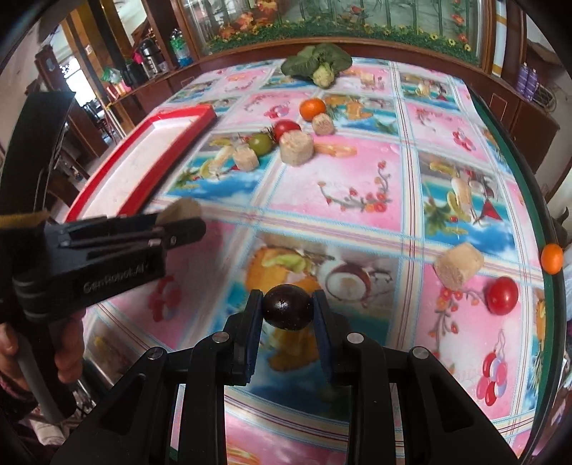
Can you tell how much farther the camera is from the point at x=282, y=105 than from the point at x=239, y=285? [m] approximately 0.142 m
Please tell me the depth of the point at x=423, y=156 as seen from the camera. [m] approximately 0.204 m
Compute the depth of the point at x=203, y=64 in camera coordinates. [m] approximately 1.043 m
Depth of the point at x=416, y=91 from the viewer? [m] approximately 0.298 m
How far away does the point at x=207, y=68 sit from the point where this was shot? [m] approximately 1.066 m
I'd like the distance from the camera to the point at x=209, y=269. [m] approximately 0.178 m
